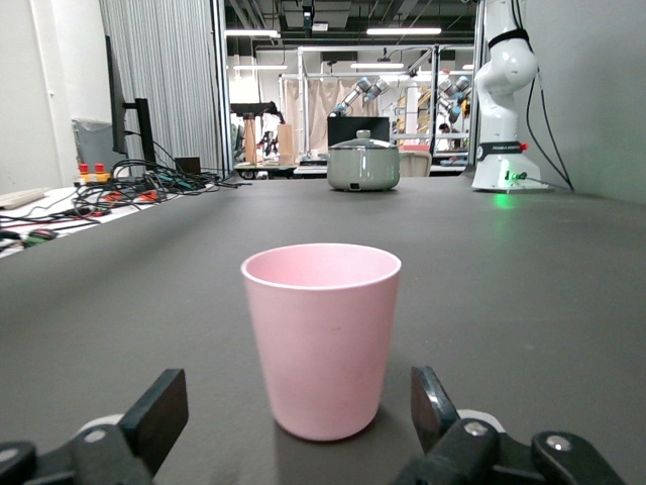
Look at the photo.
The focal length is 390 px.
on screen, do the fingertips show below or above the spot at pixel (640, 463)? In the 2D image, the fingertips are above the spot at pixel (640, 463).
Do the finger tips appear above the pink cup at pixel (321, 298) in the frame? No.
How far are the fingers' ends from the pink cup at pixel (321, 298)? About 43mm from the pink cup at pixel (321, 298).
